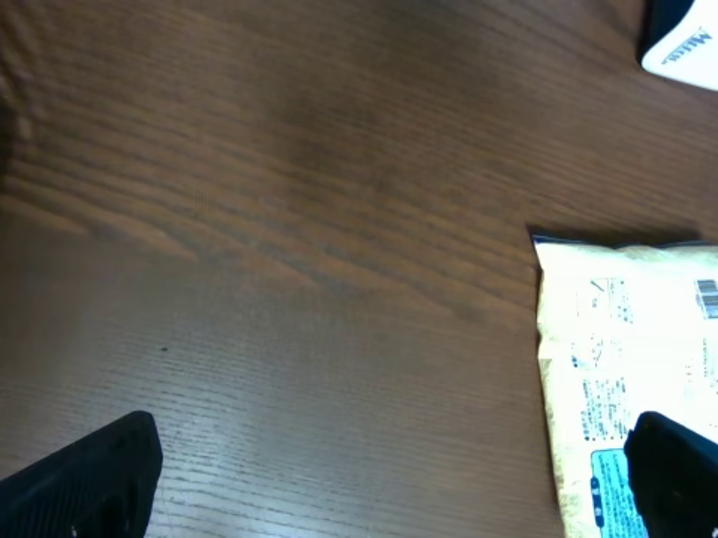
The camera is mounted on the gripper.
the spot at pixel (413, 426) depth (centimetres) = 30.6
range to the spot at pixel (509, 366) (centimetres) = 31.5
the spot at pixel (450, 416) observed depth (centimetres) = 31.0
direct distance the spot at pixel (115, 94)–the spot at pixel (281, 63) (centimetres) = 9.6
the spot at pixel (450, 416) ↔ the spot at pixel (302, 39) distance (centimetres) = 25.4
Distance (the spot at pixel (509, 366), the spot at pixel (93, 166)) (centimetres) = 27.9
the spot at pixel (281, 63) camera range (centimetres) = 29.7
